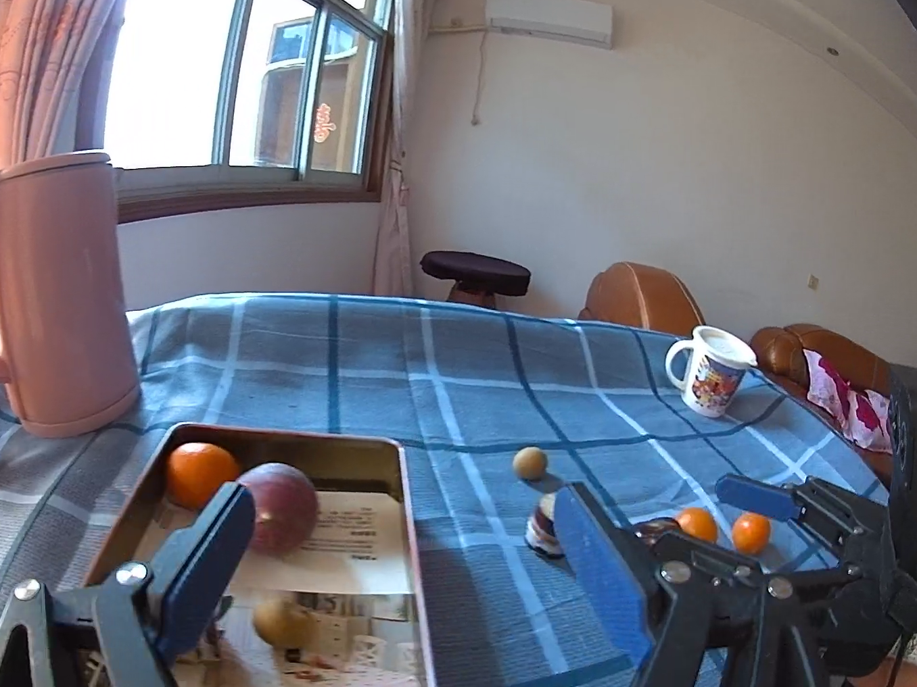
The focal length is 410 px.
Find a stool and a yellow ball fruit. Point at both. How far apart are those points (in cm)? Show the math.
Stool: at (475, 268), depth: about 207.4 cm
Yellow ball fruit: at (529, 462), depth: about 30.3 cm
Difference across the image: about 68.3 cm
Depth difference = 207.4 - 30.3 = 177.1 cm
Distance = sqrt(difference across the image^2 + depth difference^2) = sqrt(68.3^2 + 177.1^2) = 189.8 cm
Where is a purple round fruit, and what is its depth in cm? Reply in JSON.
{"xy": [283, 515], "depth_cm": 19.9}
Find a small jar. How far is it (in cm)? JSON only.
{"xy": [539, 525], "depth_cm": 23.5}
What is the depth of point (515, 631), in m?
0.182
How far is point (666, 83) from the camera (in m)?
1.652
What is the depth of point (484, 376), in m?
0.443
